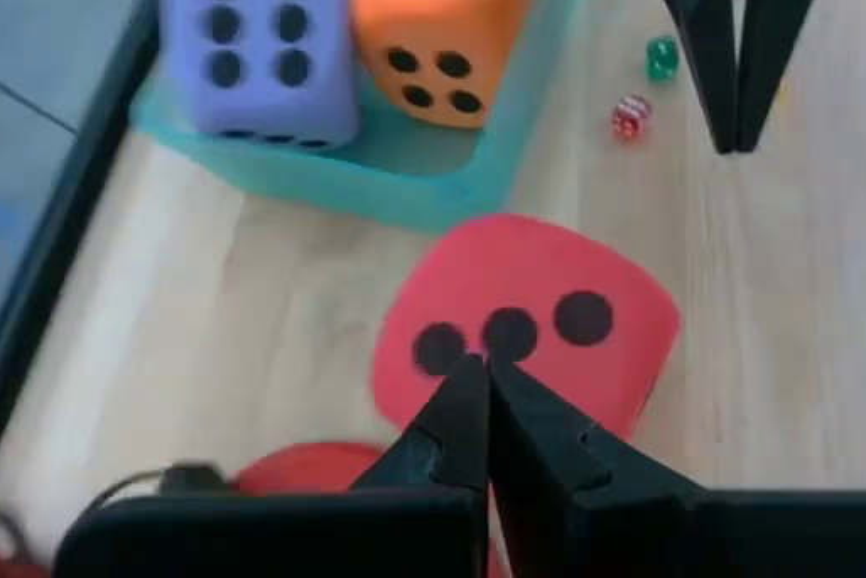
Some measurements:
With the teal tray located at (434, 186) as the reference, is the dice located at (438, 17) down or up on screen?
up

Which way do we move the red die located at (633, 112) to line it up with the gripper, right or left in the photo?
left

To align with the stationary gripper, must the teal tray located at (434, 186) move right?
yep

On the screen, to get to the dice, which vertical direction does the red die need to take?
up

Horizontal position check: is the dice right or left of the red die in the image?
left

